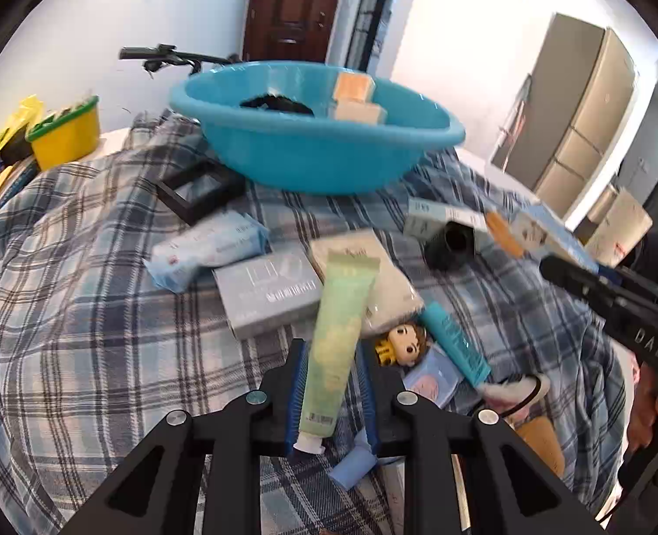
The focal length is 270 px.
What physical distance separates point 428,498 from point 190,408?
130mm

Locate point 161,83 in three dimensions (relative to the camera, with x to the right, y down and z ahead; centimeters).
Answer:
(-90.1, -100.3, 98.1)

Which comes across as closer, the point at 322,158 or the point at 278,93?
the point at 322,158

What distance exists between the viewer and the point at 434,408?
0.067 metres

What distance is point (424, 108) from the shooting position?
0.315 m

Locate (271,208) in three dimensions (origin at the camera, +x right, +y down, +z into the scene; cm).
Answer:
(-4.8, -5.0, 22.2)

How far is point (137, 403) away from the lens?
108 millimetres

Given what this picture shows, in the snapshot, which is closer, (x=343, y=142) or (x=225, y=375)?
(x=225, y=375)

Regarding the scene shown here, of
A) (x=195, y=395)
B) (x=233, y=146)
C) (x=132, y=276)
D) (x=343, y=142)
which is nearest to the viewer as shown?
(x=195, y=395)

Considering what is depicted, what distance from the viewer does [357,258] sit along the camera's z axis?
0.578 ft

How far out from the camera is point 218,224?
0.179 metres

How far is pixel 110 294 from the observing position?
13.2 centimetres

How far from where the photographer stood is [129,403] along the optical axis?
4.19 inches

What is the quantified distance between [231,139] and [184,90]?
96 millimetres

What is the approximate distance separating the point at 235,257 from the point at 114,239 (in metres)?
0.108

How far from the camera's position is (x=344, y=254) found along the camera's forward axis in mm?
178

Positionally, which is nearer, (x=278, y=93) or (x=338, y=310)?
(x=338, y=310)

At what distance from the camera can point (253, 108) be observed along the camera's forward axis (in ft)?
0.893

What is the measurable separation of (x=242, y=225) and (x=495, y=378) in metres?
0.216

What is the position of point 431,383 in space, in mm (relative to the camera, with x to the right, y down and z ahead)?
(63, 71, 146)

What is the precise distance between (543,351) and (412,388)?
0.461 feet

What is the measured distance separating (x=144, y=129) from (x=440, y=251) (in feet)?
1.406

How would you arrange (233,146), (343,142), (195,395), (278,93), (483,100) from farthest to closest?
(483,100), (278,93), (233,146), (343,142), (195,395)
